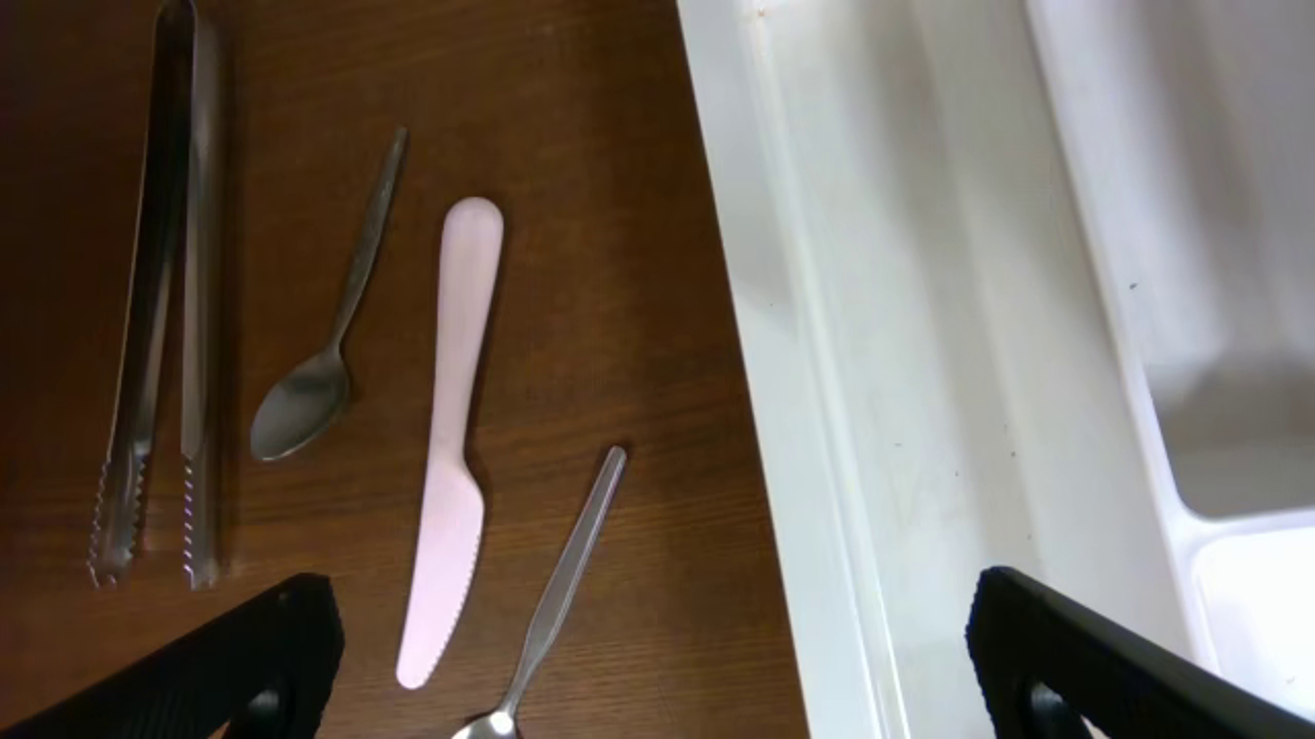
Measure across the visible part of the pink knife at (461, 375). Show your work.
Real size ≈ 17.0 cm
Edges: (431, 670), (480, 200)
Apparent size = √((480 - 431)² + (670 - 200)²) = 473 px
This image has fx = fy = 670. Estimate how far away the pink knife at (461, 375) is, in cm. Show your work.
Depth = focal length × real size / apparent size = 670 × 17.0 / 473 = 24.1 cm
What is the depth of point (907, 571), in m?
0.210
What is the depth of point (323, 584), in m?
0.094
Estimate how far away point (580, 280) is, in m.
0.241
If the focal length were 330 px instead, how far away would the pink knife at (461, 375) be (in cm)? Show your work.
Depth = focal length × real size / apparent size = 330 × 17.0 / 473 = 11.9 cm
